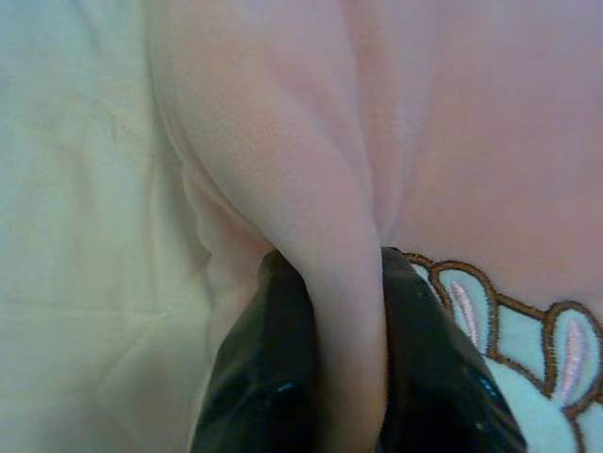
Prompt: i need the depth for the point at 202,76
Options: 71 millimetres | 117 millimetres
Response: 71 millimetres

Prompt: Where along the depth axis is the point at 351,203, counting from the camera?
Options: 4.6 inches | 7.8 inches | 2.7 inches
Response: 2.7 inches

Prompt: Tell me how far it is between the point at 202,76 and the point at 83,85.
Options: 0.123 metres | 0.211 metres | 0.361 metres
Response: 0.123 metres

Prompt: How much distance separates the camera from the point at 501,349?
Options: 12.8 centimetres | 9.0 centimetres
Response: 9.0 centimetres

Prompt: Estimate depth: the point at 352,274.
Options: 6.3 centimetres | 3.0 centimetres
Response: 6.3 centimetres

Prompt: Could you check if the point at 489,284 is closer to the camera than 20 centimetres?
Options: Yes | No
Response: Yes

